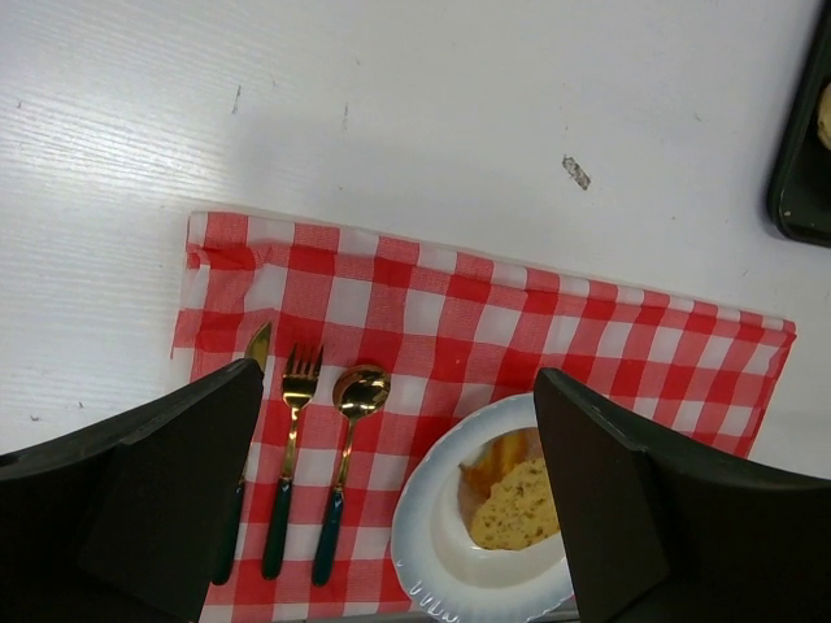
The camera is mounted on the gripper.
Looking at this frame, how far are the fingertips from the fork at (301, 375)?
0.208 m

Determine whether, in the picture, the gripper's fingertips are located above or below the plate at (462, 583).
above

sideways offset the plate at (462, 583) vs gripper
0.043 m to the right

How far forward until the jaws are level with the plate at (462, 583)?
0.010 m

